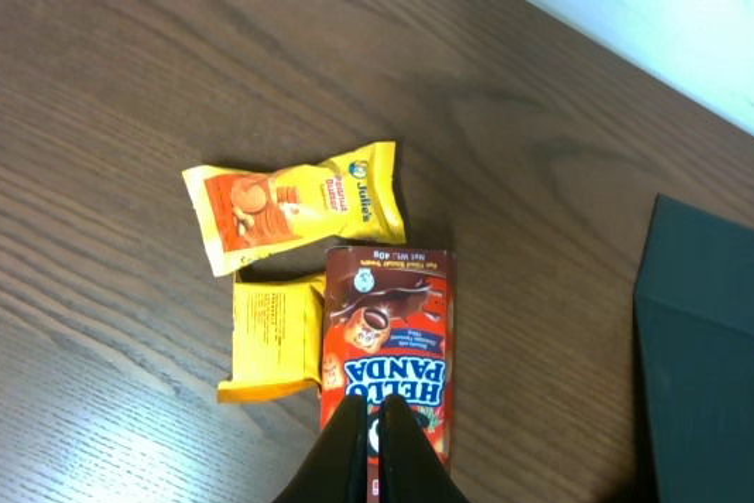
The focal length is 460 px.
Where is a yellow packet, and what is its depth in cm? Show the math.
Pixel: (268, 212)
Edge pixels: (200, 222), (393, 196)
Span in pixels = √((393 − 200)² + (222 − 196)²) = 195 px
True span ≈ 11.7 cm
Distance = focal length × true span / span in pixels = 460 × 11.7 / 195 = 27.6 cm
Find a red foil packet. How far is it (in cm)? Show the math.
Pixel: (390, 284)
Edge pixels: (323, 375), (450, 379)
Span in pixels = √((450 − 323)² + (379 − 375)²) = 127 px
True span ≈ 7.4 cm
Distance = focal length × true span / span in pixels = 460 × 7.4 / 127 = 26.8 cm
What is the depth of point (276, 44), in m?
0.303
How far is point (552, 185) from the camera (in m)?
0.328
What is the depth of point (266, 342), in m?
0.265
